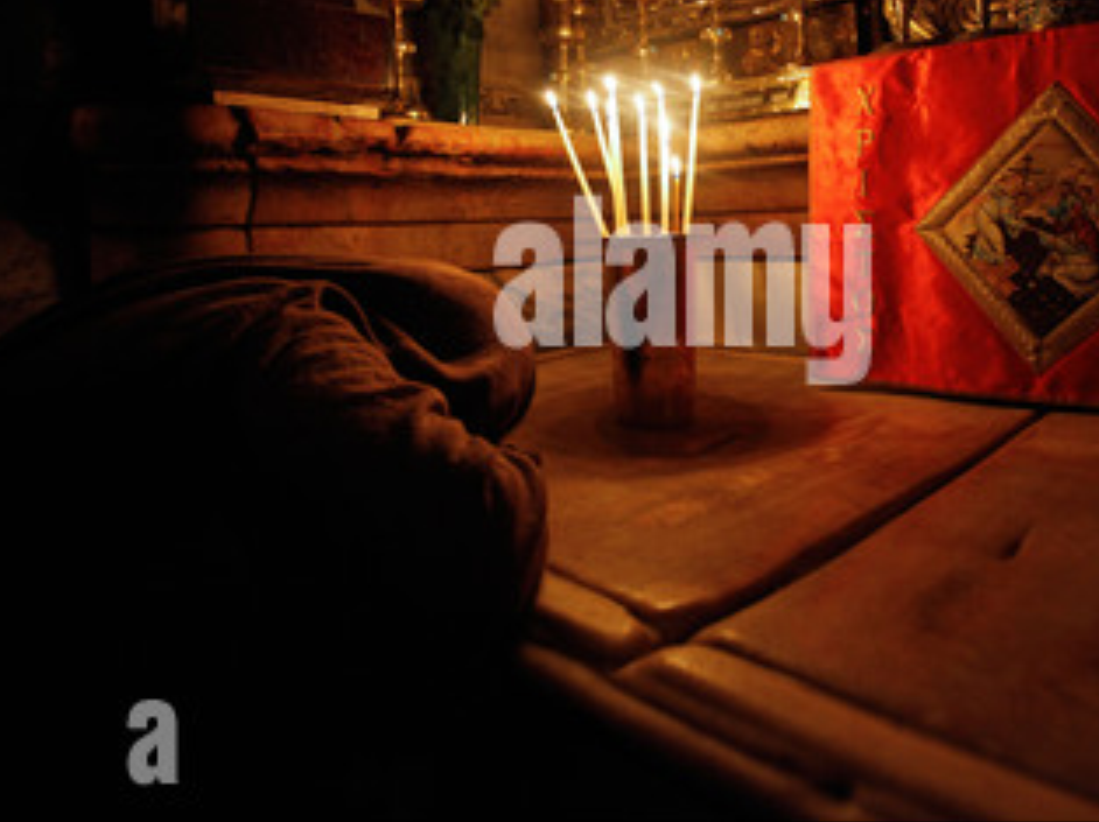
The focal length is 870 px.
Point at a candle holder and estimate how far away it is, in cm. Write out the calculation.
Location: (656, 362)
Opposite edges: (652, 428), (663, 236)
Apparent span = sqrt((663 - 652)^2 + (428 - 236)^2) = 192 px
Physical span ≈ 16.4 cm
Distance from the camera = focal length * physical span / apparent span = 870 * 16.4 / 192 = 74.3 cm
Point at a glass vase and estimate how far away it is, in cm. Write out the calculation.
Location: (449, 61)
Opposite edges: (442, 1), (453, 120)
Apparent span = sqrt((453 - 442)^2 + (120 - 1)^2) = 120 px
Physical span ≈ 16.4 cm
Distance from the camera = focal length * physical span / apparent span = 870 * 16.4 / 120 = 118.9 cm
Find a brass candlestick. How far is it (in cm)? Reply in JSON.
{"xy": [400, 43], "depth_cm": 107.3}
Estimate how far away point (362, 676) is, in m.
0.446
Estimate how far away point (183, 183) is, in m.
0.849
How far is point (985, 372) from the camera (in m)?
0.798
